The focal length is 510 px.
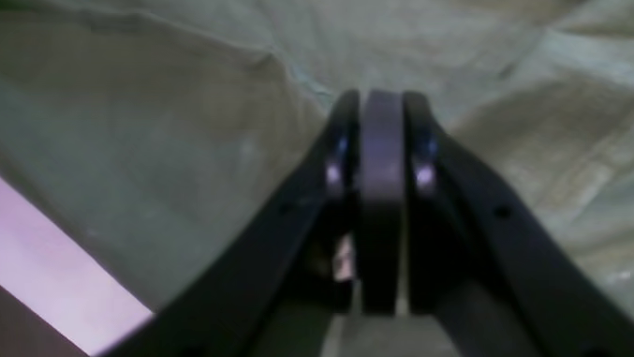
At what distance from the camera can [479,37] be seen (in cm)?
16.6

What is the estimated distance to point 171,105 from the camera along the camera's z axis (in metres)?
0.22

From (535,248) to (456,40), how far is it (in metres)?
0.12

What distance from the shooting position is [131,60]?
0.23 meters

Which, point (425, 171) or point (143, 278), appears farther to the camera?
point (143, 278)

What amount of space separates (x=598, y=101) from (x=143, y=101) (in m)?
0.18

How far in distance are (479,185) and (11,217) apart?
25.3cm

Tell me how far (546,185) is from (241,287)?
0.12m

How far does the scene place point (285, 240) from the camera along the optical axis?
0.08 metres

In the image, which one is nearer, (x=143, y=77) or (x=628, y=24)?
(x=628, y=24)

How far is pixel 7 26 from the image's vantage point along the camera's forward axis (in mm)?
262

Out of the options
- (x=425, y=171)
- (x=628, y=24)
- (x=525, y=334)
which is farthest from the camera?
(x=628, y=24)

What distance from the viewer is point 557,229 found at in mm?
154

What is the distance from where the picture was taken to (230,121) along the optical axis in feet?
0.69

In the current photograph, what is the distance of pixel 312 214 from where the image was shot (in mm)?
83

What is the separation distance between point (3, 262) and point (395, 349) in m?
0.20

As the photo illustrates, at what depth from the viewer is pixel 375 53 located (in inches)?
7.21

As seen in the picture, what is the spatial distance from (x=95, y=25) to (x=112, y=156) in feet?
0.19

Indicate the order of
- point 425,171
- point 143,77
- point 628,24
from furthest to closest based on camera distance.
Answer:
1. point 143,77
2. point 628,24
3. point 425,171

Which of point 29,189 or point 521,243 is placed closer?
point 521,243

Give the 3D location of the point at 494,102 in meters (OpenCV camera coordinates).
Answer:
(0.058, -0.024, 0.159)

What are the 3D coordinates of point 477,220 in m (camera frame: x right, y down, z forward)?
(0.025, 0.006, 0.076)

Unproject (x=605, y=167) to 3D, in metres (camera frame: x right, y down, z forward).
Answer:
(0.090, -0.003, 0.148)
